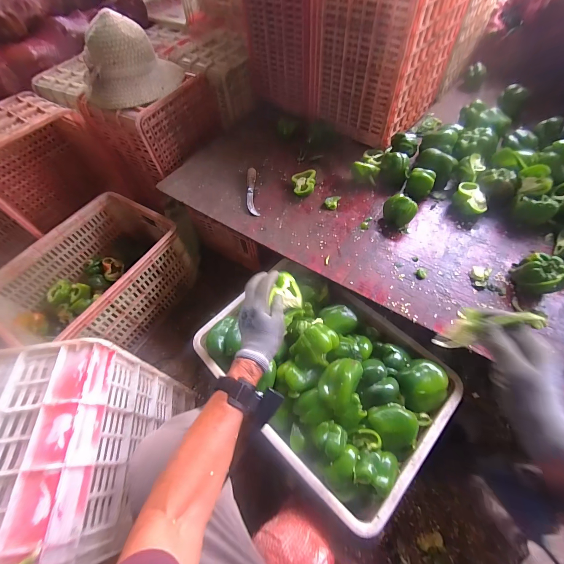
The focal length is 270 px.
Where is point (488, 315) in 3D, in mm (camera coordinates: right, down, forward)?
(242, 39, 321)

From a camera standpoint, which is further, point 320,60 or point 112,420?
point 320,60

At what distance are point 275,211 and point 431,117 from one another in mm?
724

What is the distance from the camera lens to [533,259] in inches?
22.98

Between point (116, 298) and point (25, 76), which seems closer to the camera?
point (116, 298)

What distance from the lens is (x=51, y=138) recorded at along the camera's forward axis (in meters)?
1.280

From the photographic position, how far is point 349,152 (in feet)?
2.984

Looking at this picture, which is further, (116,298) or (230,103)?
(230,103)

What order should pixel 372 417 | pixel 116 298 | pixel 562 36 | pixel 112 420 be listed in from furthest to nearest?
pixel 562 36, pixel 116 298, pixel 372 417, pixel 112 420

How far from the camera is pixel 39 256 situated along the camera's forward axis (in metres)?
0.996

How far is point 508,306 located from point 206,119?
1187mm

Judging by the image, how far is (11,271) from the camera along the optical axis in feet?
3.176

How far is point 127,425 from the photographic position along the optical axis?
0.489 metres

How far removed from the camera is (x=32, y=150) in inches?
49.81

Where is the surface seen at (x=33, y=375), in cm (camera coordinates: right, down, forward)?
(-38.0, 14.3, 42.0)

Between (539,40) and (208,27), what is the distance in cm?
135.0

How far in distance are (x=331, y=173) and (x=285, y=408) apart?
0.695m

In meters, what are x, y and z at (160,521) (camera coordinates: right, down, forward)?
(-0.121, 0.239, 0.274)

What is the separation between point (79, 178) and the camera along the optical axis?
4.719 feet

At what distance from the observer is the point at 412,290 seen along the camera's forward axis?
627 mm

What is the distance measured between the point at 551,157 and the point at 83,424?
1.150m

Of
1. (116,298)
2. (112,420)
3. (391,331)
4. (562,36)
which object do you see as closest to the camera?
(112,420)

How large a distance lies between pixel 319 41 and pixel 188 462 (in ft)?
3.525
